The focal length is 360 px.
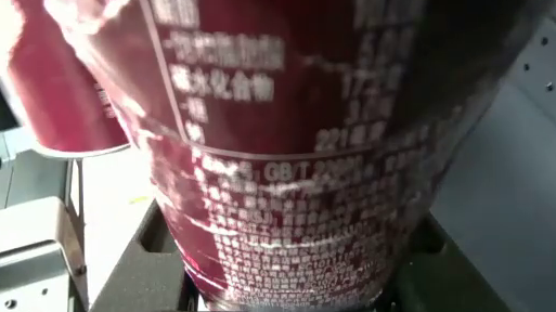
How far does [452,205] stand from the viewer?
9.83 inches

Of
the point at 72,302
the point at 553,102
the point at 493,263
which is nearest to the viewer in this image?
the point at 493,263

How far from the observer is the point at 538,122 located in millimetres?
283

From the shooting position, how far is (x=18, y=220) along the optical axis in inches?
13.93

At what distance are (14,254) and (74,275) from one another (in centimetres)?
6.3

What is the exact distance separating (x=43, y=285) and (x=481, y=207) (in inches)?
15.59

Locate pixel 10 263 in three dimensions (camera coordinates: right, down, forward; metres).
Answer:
(-0.269, 0.109, 0.338)

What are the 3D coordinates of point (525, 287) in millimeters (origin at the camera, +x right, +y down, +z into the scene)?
(142, 76, 213)

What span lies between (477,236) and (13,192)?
44.3 cm

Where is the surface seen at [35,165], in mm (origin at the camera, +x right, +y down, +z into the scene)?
(-282, 11, 393)

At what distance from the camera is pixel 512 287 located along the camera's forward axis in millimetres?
214

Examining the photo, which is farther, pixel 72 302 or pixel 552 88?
pixel 72 302

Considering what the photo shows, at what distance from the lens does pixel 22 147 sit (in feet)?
1.333

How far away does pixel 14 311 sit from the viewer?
0.329 m

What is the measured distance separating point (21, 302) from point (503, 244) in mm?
417

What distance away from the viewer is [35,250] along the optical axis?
1.118ft

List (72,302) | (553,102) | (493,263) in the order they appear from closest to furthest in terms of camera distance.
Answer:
(493,263) → (553,102) → (72,302)

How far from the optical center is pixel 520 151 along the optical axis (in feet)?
0.889

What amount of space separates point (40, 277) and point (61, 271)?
0.89 inches

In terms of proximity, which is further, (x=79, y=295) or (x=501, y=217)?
(x=79, y=295)

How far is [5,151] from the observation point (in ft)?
1.333

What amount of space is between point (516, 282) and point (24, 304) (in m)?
0.411

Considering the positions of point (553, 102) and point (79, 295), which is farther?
point (79, 295)
